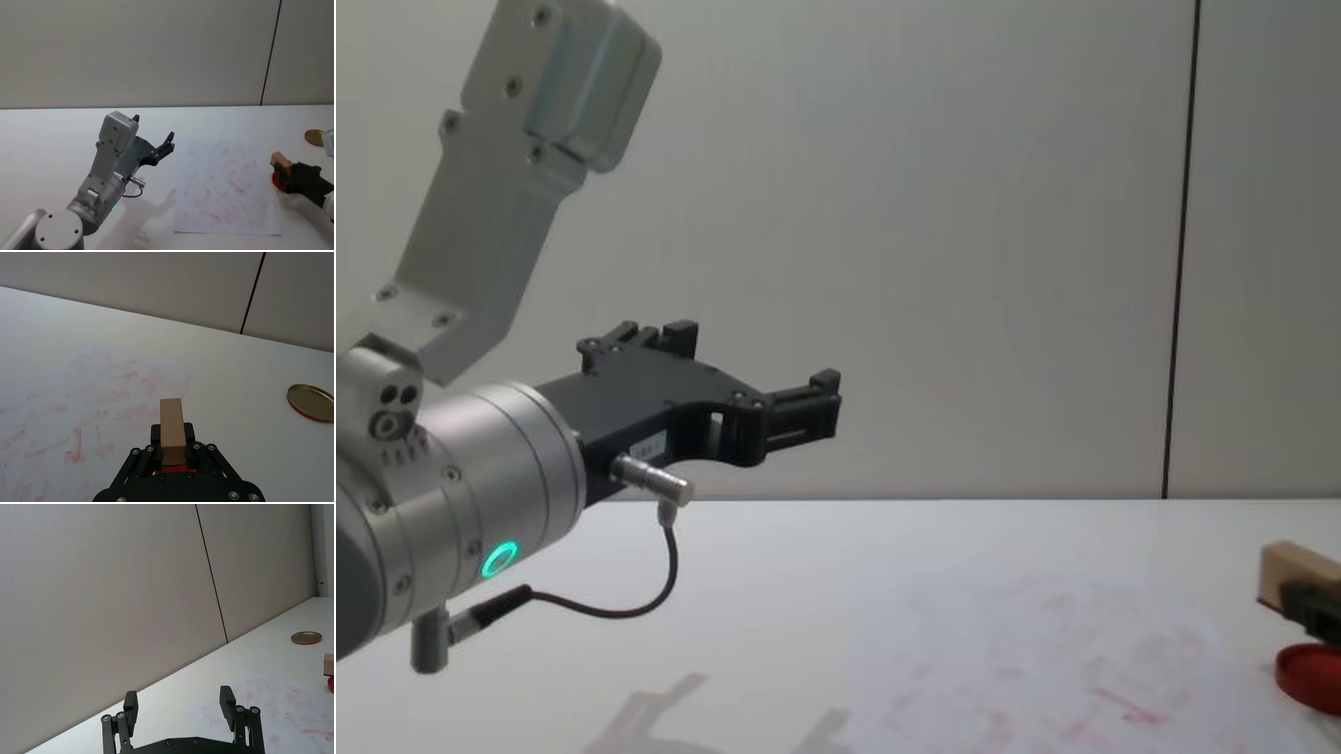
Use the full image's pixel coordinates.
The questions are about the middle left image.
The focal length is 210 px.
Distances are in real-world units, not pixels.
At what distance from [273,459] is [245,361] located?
17.6cm

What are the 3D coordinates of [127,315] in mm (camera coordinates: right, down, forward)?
(-85, -138, 457)

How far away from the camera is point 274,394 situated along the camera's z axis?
28.5 centimetres

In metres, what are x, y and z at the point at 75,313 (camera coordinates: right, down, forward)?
(-0.201, -0.144, 0.458)

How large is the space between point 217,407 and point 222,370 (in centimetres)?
8.2

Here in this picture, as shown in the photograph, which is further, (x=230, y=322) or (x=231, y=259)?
(x=230, y=322)

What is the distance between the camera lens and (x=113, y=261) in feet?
1.385

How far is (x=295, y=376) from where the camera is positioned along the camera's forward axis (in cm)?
31.9

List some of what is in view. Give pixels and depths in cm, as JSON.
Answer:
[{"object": "paper", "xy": [78, 403], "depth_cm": 25.8}, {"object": "round gold lid", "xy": [311, 403], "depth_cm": 27.0}, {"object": "stamp", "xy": [172, 428], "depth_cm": 15.7}]

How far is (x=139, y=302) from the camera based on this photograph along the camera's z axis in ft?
1.505

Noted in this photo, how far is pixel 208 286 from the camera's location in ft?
1.279

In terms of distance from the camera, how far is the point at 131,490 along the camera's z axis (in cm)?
10.1

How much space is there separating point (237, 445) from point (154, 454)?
0.383ft

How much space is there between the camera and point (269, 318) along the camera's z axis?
1.268 feet

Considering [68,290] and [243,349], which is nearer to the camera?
[243,349]

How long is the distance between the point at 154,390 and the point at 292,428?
17.5 cm

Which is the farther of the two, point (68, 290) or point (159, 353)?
point (68, 290)

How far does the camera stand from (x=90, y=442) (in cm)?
21.6
